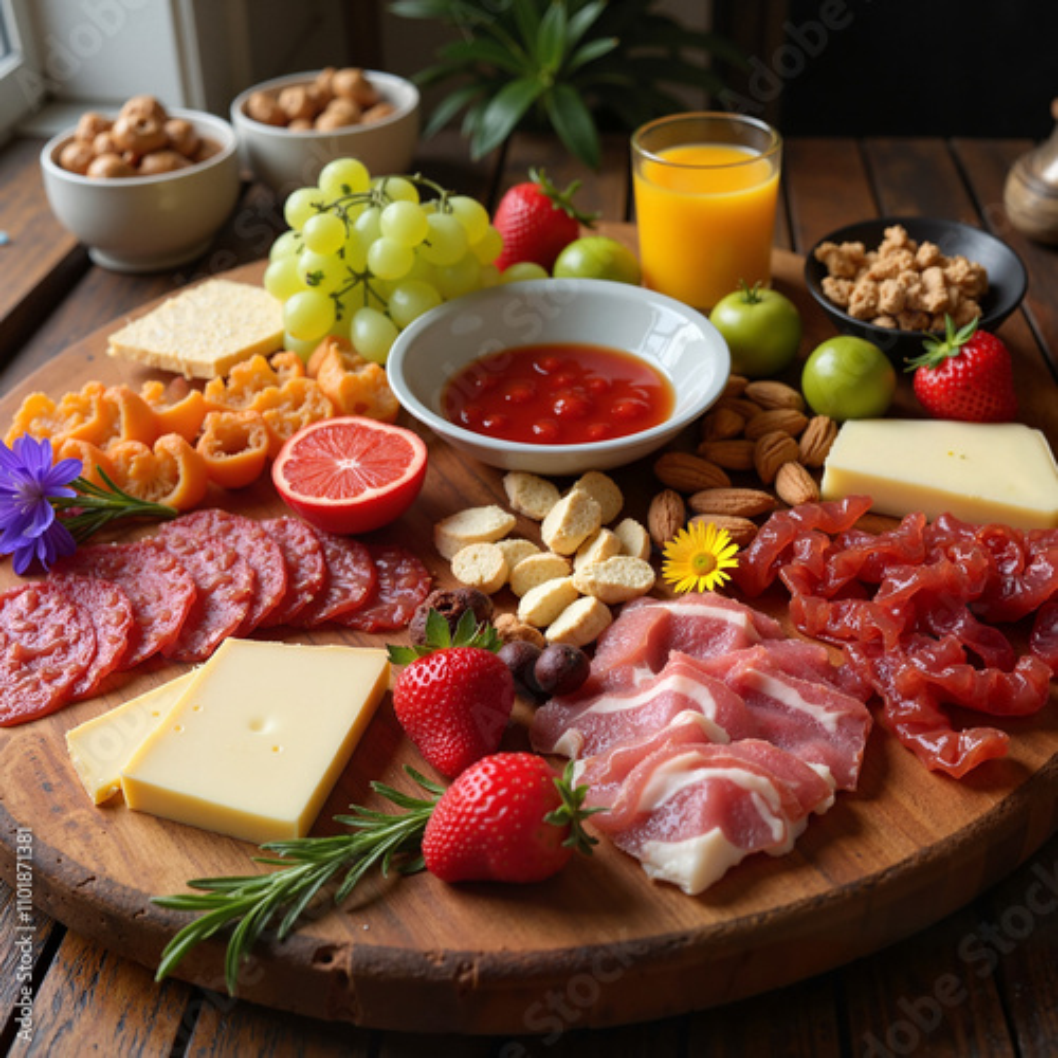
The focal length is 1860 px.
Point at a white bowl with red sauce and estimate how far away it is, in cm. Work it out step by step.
Location: (557, 369)
Endpoints: (392, 377), (726, 369)
Apparent span = √((726 - 392)² + (377 - 369)²) = 334 px
Physical span ≈ 15.4 cm
Distance from the camera = focal length × physical span / apparent span = 1860 × 15.4 / 334 = 85.8 cm
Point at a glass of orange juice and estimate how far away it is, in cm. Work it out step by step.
Location: (705, 204)
Endpoints: (699, 307), (712, 113)
Apparent span = √((712 - 699)² + (307 - 113)²) = 194 px
Physical span ≈ 9.6 cm
Distance from the camera = focal length × physical span / apparent span = 1860 × 9.6 / 194 = 92.0 cm
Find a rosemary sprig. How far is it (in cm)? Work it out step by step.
Location: (301, 877)
Endpoints: (161, 953), (443, 792)
Apparent span = √((443 - 161)² + (953 - 792)²) = 325 px
Physical span ≈ 11.3 cm
Distance from the camera = focal length × physical span / apparent span = 1860 × 11.3 / 325 = 64.7 cm
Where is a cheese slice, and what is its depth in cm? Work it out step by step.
Location: (259, 737)
Endpoints: (140, 811), (386, 659)
Apparent span = √((386 - 140)² + (811 - 659)²) = 289 px
Physical span ≈ 10.6 cm
Distance from the camera = focal length × physical span / apparent span = 1860 × 10.6 / 289 = 68.2 cm
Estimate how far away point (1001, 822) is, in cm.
66.6
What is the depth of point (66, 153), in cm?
98.2
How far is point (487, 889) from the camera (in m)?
0.649
